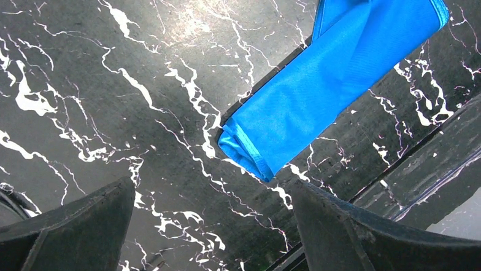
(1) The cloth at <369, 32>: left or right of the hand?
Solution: right
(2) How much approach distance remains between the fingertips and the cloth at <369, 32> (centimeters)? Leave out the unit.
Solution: 18.4
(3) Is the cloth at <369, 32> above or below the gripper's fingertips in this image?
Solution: above
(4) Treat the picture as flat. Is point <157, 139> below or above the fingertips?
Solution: above
